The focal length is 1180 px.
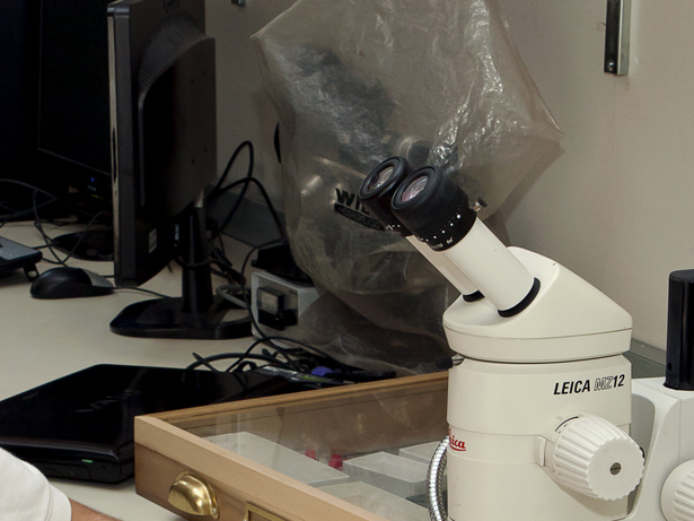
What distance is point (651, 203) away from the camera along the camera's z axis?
1.42 m

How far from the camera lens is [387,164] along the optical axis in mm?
775

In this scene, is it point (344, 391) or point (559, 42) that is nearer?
point (344, 391)

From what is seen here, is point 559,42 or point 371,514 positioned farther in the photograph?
point 559,42

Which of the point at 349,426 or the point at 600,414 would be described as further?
the point at 349,426

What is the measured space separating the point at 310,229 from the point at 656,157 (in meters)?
0.43

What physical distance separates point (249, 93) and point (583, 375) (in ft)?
4.93

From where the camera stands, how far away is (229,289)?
1.90 meters

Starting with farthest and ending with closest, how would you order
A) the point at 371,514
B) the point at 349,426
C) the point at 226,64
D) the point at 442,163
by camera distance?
the point at 226,64, the point at 442,163, the point at 349,426, the point at 371,514

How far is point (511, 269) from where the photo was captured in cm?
78

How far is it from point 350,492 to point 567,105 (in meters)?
0.68

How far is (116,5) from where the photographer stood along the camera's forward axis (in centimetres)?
162

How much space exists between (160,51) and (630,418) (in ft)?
3.48

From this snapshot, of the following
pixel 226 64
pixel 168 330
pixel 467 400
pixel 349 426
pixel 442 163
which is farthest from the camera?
pixel 226 64

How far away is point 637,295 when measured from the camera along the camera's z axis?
145 cm

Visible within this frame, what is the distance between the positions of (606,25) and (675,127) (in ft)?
0.51

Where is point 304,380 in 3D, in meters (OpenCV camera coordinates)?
(-0.05, 0.15, 1.45)

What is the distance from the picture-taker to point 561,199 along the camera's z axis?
1.56 metres

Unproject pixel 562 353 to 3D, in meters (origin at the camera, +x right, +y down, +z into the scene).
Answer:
(0.14, 0.06, 0.79)

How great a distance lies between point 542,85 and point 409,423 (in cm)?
55

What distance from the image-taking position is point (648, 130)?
1.41 meters

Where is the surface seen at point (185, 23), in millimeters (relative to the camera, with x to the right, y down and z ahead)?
(-251, -369, 1832)

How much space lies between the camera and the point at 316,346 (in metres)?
1.61
